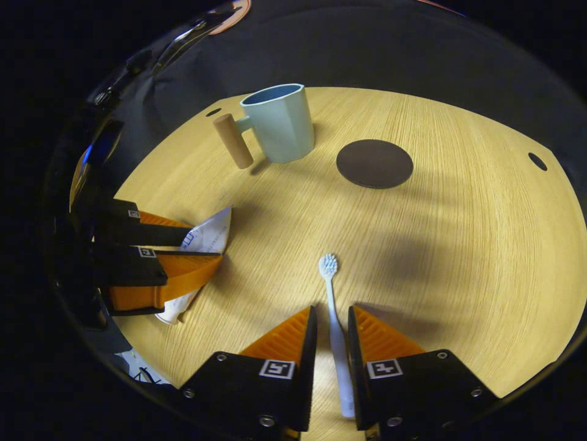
Query: Estimate the distance that separates the toothpaste at 208,233 and the white toothbrush at 332,306.
1) 0.061 m
2) 0.132 m
3) 0.013 m
4) 0.028 m
Result: 2
Query: Estimate the distance that separates the spot at pixel 387,111 and the spot at pixel 217,241.
1) 0.327 m
2) 0.650 m
Result: 1
Query: Estimate the distance that separates the spot at pixel 380,224 and the spot at pixel 468,258.
1) 0.048 m
2) 0.088 m
Result: 2
Query: Estimate the distance that separates the spot at pixel 350,173 and the spot at pixel 393,134.
1) 0.212 m
2) 0.108 m
Result: 2
Query: Estimate the distance from the camera to the toothpaste at 208,233.
1) 0.110 m
2) 0.175 m
3) 0.044 m
4) 0.070 m
Result: 2
Query: is the camera less than 0.3 m away from the white toothbrush at 332,306
1) No
2) Yes
Result: 2
Query: Which has the larger distance to the camera, the spot at pixel 350,173 or the spot at pixel 422,221?
1) the spot at pixel 422,221
2) the spot at pixel 350,173
Result: 2
Query: Depth to the spot at pixel 387,111, please.
1) 0.250 m
2) 0.115 m
Result: 1
